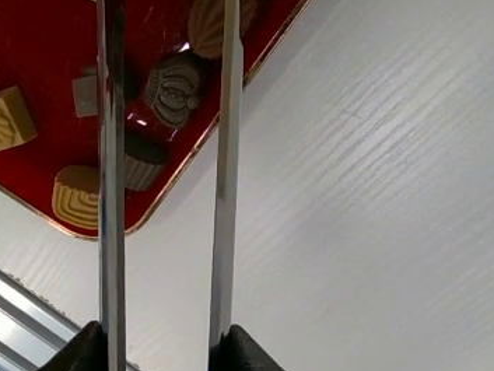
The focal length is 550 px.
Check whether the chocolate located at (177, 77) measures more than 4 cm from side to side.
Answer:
no
